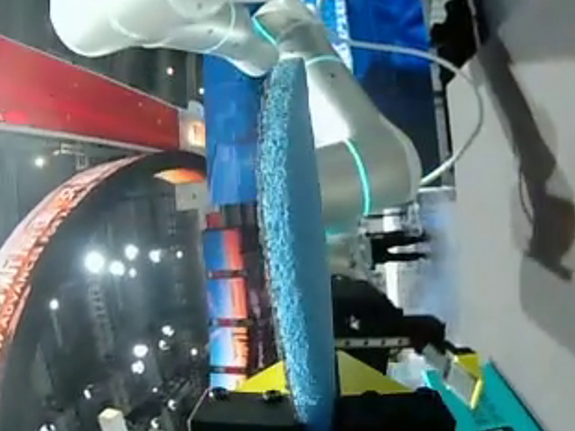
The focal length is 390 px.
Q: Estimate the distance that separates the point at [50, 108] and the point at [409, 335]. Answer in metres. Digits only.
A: 4.77
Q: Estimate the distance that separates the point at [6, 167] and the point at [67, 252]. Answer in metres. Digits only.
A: 1.34
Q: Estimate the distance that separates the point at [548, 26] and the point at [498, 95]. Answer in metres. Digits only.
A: 0.21
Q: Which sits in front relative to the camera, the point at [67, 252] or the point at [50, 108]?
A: point at [50, 108]
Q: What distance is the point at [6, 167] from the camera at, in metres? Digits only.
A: 3.71
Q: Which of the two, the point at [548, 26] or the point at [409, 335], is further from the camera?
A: point at [548, 26]
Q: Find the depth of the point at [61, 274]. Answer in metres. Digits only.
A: 4.35
